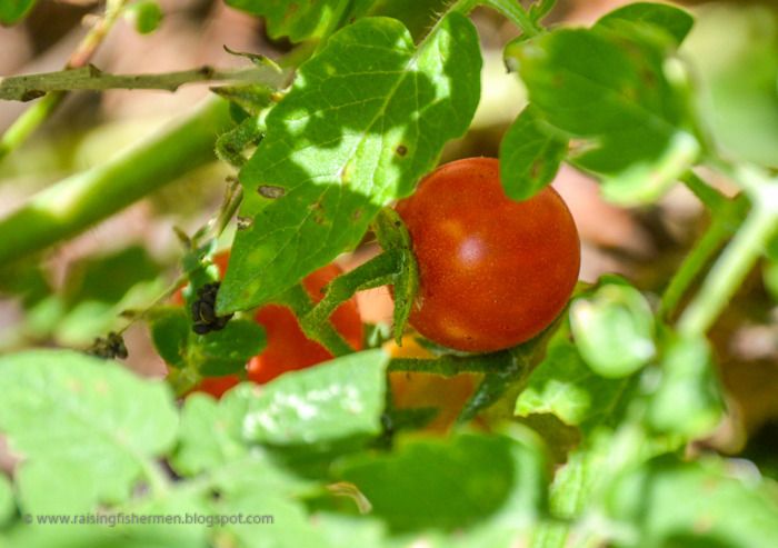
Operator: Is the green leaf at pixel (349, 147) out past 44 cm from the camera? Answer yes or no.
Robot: No
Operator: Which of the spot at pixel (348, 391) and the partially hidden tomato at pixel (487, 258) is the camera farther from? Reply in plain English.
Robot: I'd go with the partially hidden tomato at pixel (487, 258).
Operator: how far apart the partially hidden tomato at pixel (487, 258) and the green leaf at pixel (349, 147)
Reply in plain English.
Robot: Close to 2.8 cm.
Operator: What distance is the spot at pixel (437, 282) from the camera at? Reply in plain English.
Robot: It's roughly 22.1 cm from the lens.
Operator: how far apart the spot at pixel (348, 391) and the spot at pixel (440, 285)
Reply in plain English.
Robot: ~6.4 cm
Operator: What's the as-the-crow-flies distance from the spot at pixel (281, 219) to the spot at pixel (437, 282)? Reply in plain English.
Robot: Just about 2.8 cm.
